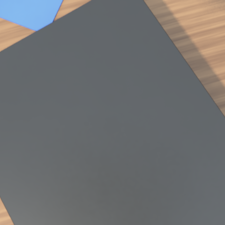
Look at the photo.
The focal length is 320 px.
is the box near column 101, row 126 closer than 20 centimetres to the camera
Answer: no
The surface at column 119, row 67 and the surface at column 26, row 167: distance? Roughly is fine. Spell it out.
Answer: thirteen centimetres
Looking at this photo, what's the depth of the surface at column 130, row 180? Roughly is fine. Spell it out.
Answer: twenty-nine centimetres
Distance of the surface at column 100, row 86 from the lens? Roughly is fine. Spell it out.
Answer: thirty centimetres
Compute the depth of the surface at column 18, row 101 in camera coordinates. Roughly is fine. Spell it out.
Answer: thirty centimetres
